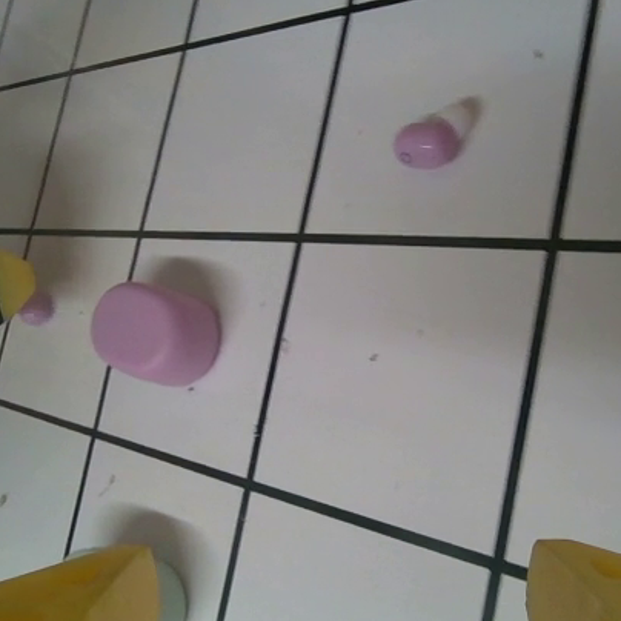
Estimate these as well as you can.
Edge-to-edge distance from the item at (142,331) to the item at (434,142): 9.8 cm
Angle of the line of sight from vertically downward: 37°
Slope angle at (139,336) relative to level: 8°
